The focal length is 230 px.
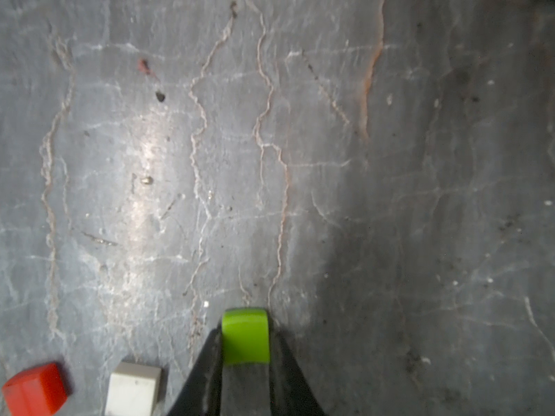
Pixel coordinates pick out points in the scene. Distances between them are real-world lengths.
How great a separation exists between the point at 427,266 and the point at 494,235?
3.0 centimetres

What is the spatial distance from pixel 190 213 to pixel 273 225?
34mm

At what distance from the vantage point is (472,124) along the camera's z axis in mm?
103

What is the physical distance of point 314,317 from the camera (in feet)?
0.33

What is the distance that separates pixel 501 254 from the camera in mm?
109

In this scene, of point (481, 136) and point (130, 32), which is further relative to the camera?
point (481, 136)

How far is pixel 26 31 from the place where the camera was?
0.252 feet

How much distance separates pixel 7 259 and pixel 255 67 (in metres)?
0.12

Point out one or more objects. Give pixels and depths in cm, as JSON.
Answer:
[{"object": "dark grey marbled desk", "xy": [252, 162], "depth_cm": 9.2}, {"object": "small lime-green plastic USB cap", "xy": [245, 338], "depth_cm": 8.8}]

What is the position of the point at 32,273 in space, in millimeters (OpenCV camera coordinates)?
(-99, 25, 83)

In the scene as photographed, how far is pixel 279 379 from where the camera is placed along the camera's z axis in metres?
0.08

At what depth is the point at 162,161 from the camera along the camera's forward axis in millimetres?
87

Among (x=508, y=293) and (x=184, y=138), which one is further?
(x=508, y=293)

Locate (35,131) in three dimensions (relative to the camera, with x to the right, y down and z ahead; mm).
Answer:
(-93, -28, 80)

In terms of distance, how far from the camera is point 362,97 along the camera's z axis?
0.315 feet

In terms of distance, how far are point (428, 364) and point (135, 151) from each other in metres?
0.15

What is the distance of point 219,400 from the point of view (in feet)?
0.28

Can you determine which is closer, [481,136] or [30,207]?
[30,207]
